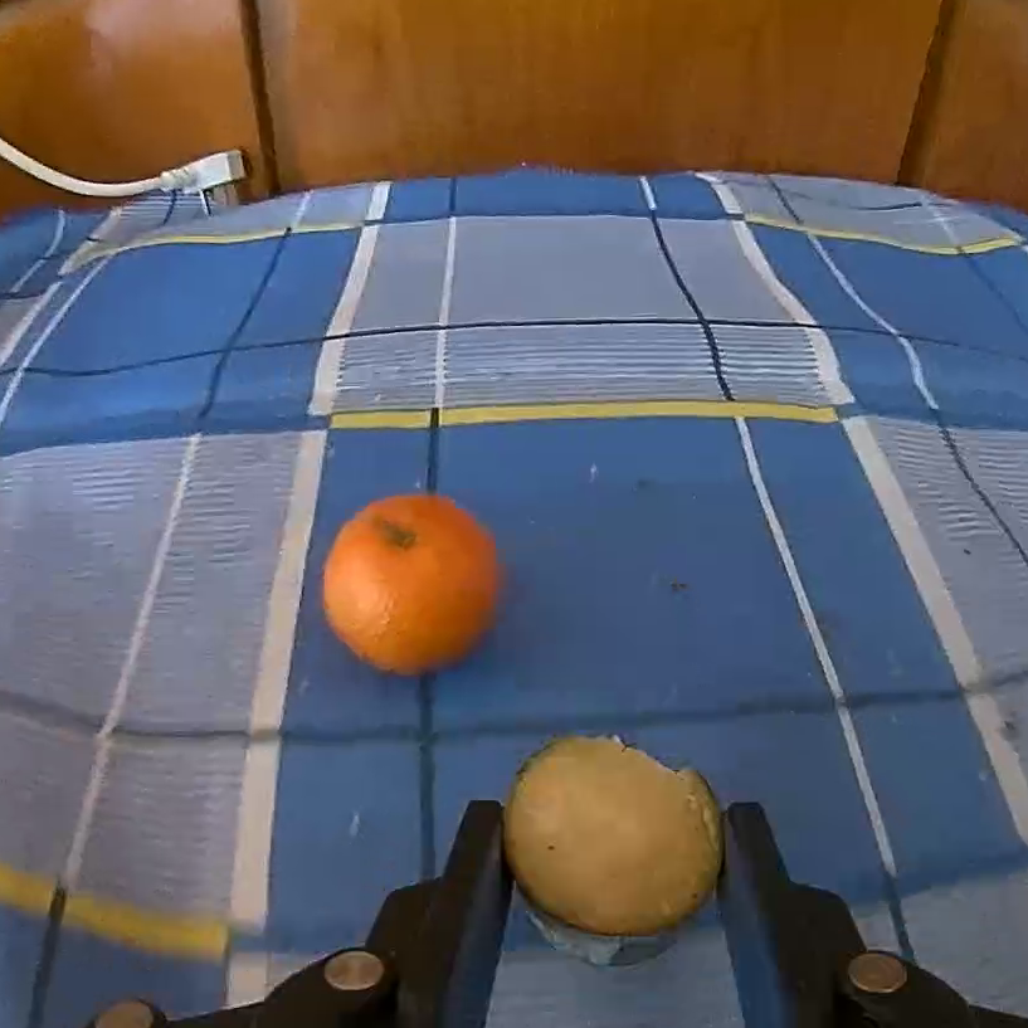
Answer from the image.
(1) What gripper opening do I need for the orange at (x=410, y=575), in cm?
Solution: About 3.8 cm
